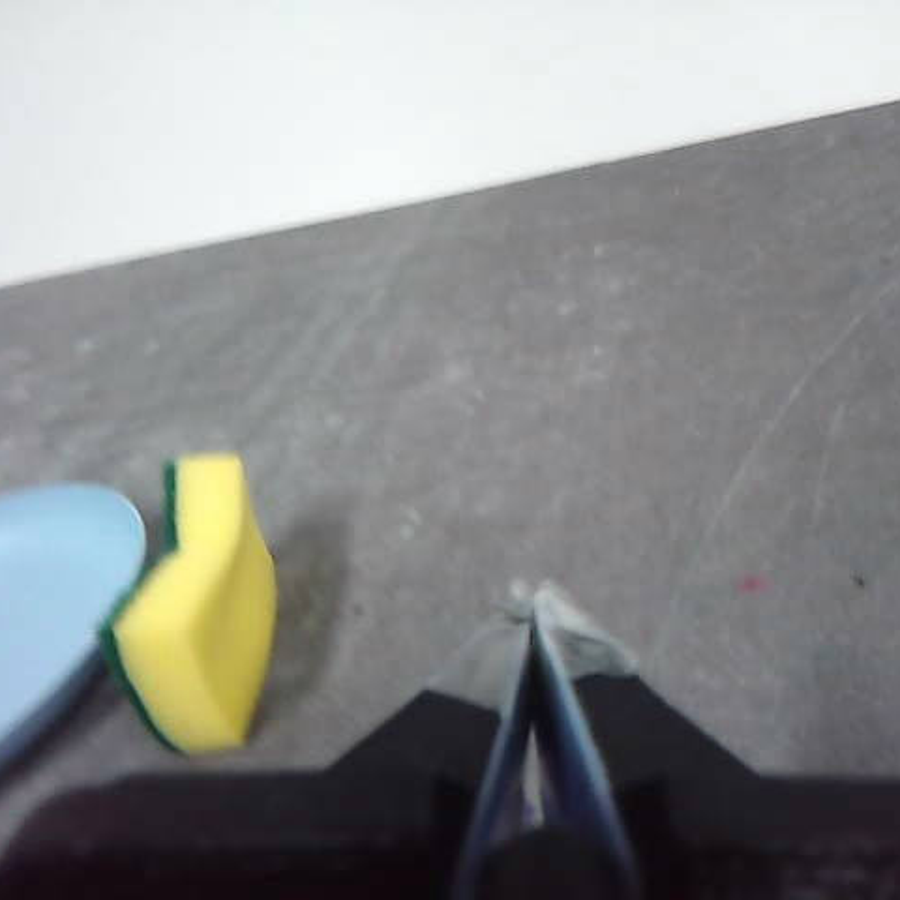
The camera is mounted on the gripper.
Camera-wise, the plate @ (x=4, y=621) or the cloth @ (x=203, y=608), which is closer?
The cloth.
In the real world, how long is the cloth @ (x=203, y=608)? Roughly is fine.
11 centimetres.
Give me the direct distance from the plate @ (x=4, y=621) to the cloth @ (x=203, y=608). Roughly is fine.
17 centimetres.
